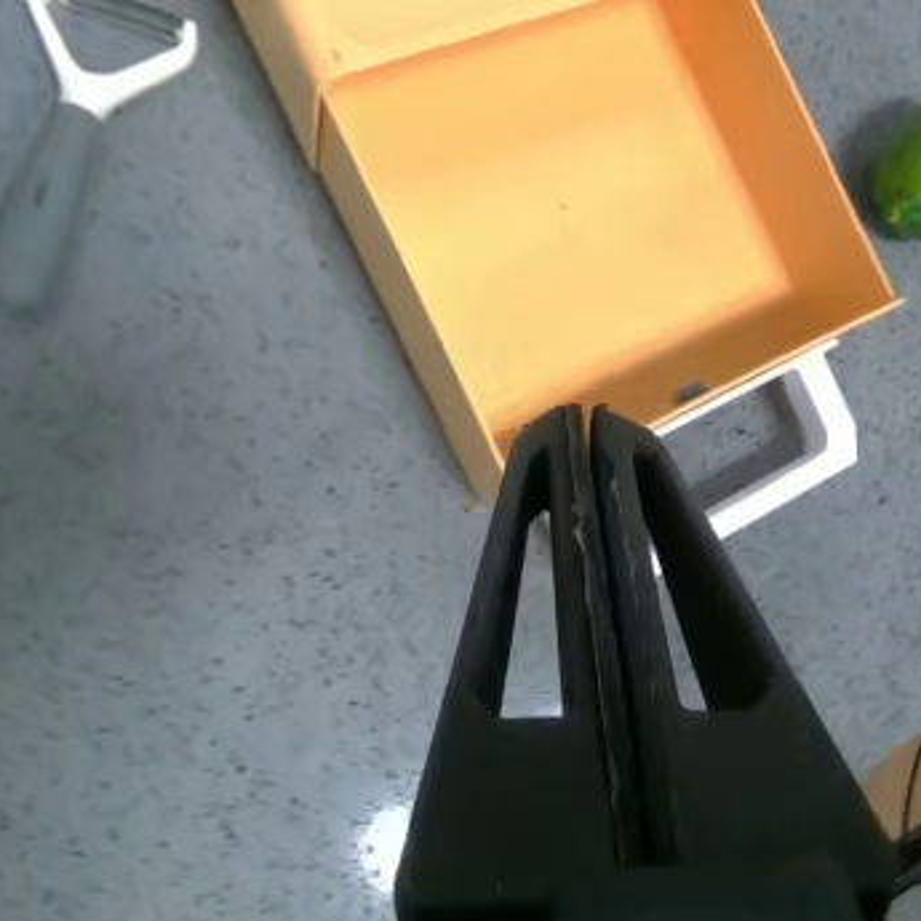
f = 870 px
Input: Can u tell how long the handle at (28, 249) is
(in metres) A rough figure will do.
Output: 0.09 m
